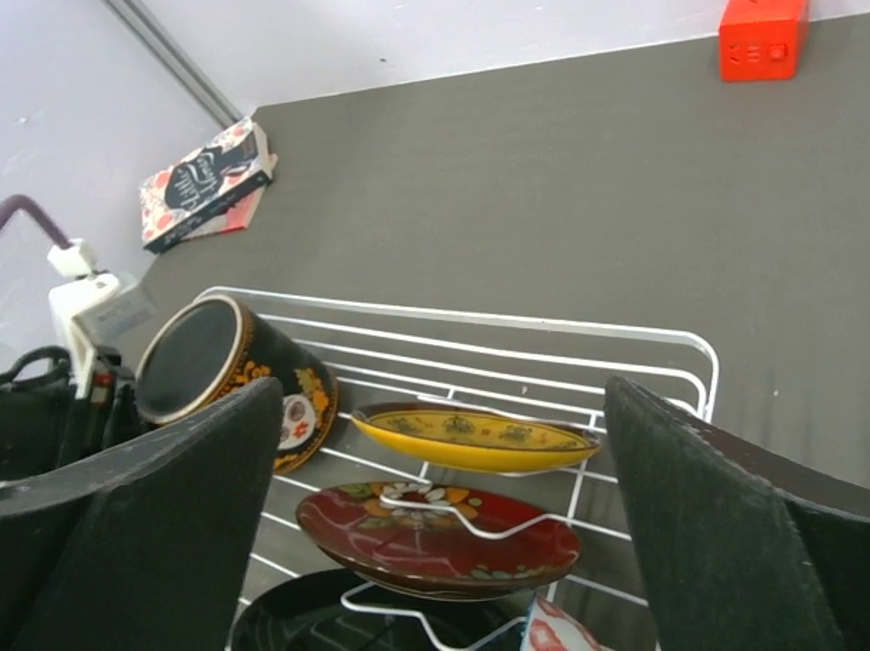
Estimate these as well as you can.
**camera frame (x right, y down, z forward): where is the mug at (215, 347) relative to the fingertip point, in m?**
(-0.163, 0.004, 0.235)

